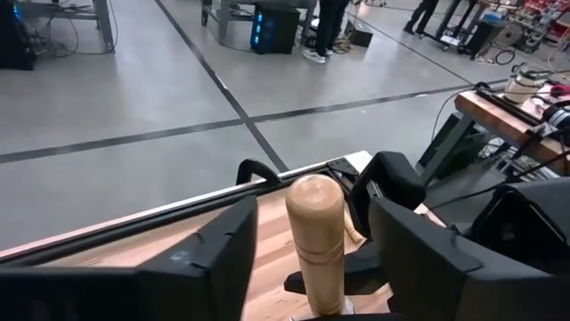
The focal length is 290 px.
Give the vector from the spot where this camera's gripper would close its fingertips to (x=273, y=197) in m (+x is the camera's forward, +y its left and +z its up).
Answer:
(0.507, 0.037, -0.054)

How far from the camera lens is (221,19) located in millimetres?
3099

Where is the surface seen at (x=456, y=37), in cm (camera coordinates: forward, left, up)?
(486.1, -289.6, 214.4)

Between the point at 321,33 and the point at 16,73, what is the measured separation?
2.877m

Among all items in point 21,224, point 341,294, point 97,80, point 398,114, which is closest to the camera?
point 341,294

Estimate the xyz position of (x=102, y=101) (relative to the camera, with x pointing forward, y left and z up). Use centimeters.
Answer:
(210.6, 135.3, 45.5)

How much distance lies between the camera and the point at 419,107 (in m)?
3.266

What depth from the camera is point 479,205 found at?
80.97 inches

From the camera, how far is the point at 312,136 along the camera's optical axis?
7.760 ft

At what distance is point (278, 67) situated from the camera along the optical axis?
322.1 centimetres

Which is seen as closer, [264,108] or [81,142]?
[81,142]

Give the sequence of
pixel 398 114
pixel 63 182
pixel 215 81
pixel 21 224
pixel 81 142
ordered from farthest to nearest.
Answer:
1. pixel 398 114
2. pixel 215 81
3. pixel 81 142
4. pixel 63 182
5. pixel 21 224

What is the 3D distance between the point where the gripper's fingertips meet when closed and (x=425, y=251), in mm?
47

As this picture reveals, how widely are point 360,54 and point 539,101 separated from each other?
3.127 meters

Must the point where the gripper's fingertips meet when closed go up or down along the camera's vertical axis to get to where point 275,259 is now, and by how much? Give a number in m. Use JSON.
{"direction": "down", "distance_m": 0.153}

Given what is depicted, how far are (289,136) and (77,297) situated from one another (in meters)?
2.274

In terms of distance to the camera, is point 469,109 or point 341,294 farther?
point 469,109

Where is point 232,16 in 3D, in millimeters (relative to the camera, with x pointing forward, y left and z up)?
(3116, 592, 1591)

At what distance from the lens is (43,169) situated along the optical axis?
5.102 feet

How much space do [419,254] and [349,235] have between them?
537mm

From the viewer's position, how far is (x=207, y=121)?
7.261 feet

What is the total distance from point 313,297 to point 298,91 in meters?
2.904

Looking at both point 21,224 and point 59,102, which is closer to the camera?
point 21,224

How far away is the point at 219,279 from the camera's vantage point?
64 mm

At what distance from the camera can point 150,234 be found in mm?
490

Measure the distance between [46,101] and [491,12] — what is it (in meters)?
5.989

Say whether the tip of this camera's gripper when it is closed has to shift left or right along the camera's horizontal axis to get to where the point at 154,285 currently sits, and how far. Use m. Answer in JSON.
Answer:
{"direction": "left", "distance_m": 0.028}
